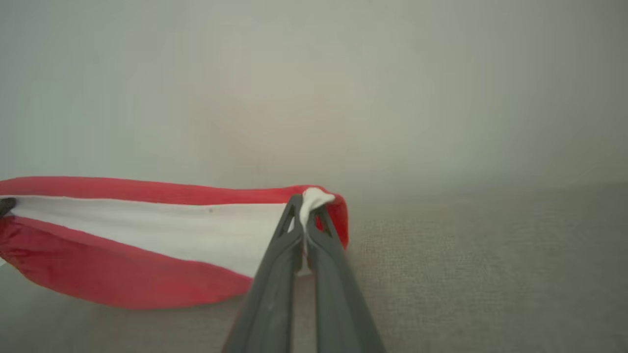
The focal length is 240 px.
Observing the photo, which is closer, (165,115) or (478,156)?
(478,156)

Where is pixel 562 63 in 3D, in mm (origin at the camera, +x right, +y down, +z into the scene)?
(293, -156, 267)

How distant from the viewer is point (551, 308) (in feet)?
0.458

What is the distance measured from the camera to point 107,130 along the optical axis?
0.460m

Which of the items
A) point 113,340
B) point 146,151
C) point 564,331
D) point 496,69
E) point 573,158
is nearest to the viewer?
point 564,331

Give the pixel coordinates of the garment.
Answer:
[123,265]

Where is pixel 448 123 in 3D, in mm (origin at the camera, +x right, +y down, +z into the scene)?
(188, -101, 333)

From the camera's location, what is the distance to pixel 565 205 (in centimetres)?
20.3

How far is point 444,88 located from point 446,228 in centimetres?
20.0

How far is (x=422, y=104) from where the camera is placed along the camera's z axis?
327 mm

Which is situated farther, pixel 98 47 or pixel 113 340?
pixel 98 47

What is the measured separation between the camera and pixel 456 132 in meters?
0.338

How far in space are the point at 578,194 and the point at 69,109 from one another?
0.776 m

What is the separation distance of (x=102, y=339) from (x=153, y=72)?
371mm

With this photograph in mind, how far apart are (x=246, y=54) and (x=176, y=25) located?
107 mm

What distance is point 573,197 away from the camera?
20.7cm

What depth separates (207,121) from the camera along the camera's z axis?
0.406 metres

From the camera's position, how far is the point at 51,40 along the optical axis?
374 millimetres
